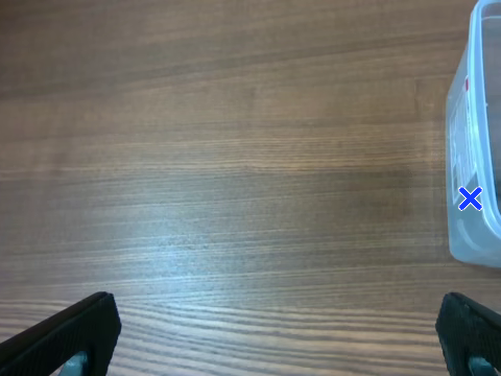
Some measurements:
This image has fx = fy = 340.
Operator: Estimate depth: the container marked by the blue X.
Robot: 21.5 centimeters.
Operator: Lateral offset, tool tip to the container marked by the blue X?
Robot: Right: 12.1 centimeters.
